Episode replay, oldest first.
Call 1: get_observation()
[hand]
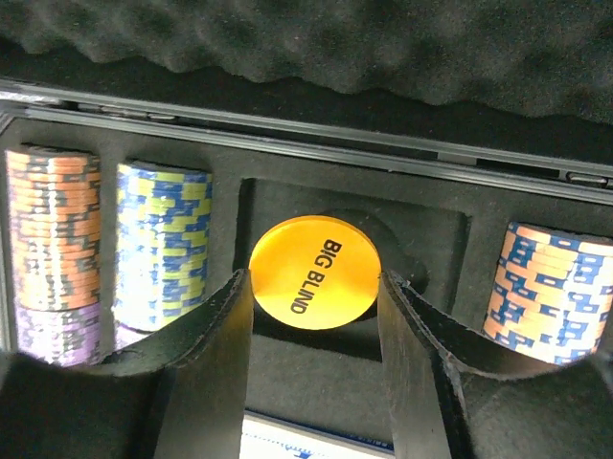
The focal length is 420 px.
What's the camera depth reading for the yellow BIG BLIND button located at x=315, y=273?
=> 14.5 centimetres
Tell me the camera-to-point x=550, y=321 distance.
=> 13.5 centimetres
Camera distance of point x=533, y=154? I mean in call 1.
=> 13.5 centimetres
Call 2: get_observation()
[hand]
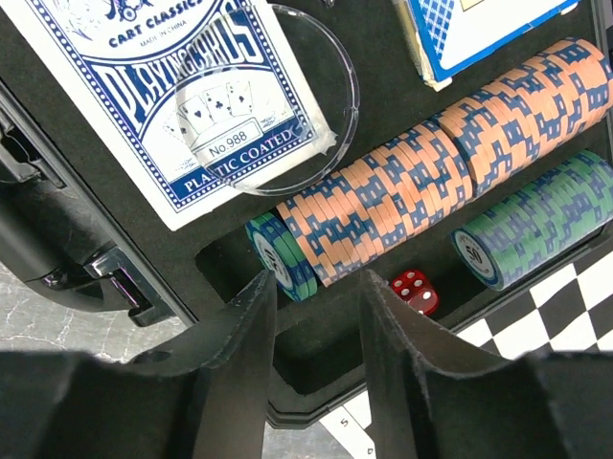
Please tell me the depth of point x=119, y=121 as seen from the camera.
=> 12.9 centimetres
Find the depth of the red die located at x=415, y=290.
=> 19.9 centimetres
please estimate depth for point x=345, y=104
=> 14.1 centimetres
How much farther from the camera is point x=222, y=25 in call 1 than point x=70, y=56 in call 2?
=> 2.6 centimetres
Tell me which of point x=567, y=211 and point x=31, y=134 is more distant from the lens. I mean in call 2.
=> point x=567, y=211
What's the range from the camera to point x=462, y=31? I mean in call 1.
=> 12.8 centimetres
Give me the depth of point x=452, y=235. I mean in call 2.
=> 20.3 centimetres
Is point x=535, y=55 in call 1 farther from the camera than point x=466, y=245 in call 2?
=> no
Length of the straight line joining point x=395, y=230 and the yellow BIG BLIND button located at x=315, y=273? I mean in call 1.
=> 4.3 centimetres
